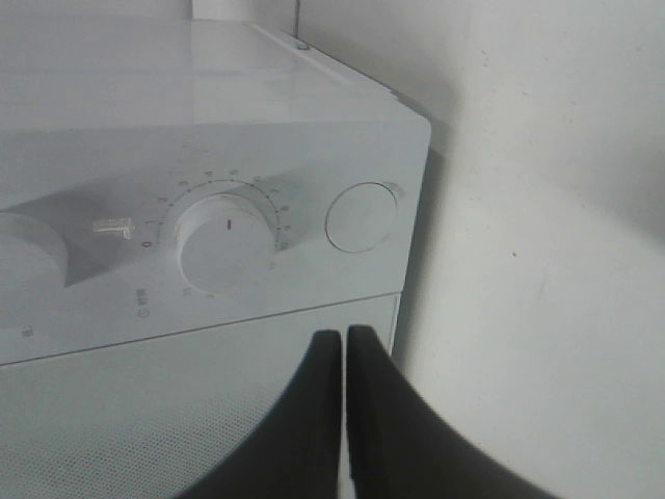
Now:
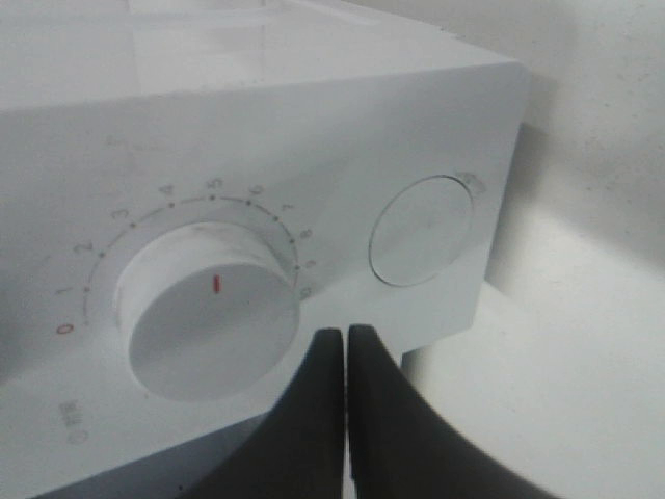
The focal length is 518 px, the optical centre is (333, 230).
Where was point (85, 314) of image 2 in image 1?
[158, 237]
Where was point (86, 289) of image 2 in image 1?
[161, 223]
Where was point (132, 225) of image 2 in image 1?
[188, 190]
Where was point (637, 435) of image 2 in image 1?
[483, 355]
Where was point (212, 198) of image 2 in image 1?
[232, 180]
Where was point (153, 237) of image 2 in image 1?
[198, 198]
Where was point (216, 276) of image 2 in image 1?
[229, 219]
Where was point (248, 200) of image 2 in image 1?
[252, 184]
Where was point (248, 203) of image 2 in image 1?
[252, 185]
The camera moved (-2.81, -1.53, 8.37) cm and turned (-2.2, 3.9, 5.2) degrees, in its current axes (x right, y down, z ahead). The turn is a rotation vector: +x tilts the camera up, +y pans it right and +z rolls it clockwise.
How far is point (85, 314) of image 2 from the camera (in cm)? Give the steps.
In image 1: (158, 237)
Lens distortion: small
With the camera's turn undone = (158, 237) rotated by (2.2, -3.9, -5.2) degrees = (118, 235)
Disparity in y = 235 - 314 = -79 px
Pixels from centre = 235 - 230 = 5 px
Depth = (focal length · move down - pixels from centre · move ahead) / disparity = (518 · (-1.53) - 5 · 8.37) / (-79) = (-792.54 - 41.85) / (-79) = -834.39 / (-79) = 10.6 cm
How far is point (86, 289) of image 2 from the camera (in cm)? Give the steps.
In image 1: (161, 223)
Lens distortion: small
With the camera's turn undone = (161, 223) rotated by (2.2, -3.9, -5.2) degrees = (120, 220)
Disparity in y = 220 - 289 = -69 px
Pixels from centre = 220 - 230 = -10 px
Depth = (focal length · move down - pixels from centre · move ahead) / disparity = (518 · (-1.53) - (-10) · 8.37) / (-69) = (-792.54 - (-83.7)) / (-69) = -708.84 / (-69) = 10.3 cm
